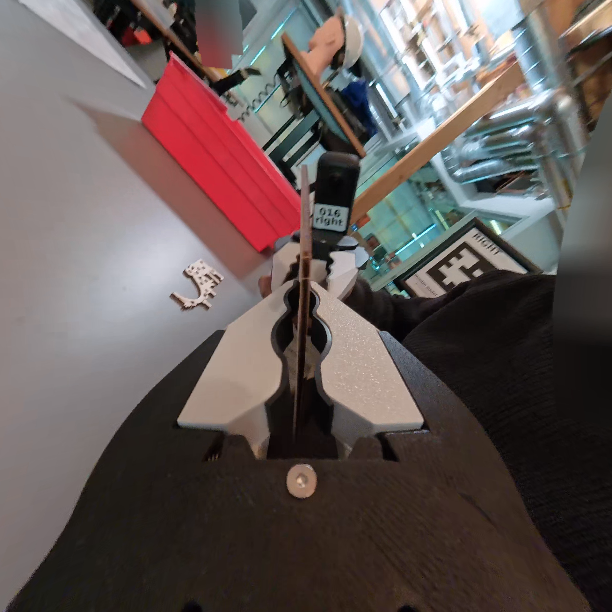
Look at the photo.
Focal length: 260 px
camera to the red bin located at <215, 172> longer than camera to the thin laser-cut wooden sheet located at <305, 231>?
yes
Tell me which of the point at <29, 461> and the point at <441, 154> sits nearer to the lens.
the point at <29, 461>
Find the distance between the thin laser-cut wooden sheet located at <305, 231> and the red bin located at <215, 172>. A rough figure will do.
386 mm
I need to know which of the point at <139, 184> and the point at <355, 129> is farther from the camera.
the point at <355, 129>
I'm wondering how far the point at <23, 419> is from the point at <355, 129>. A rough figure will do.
1924 mm
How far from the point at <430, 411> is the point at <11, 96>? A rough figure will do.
370 mm
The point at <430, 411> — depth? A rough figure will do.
67 mm
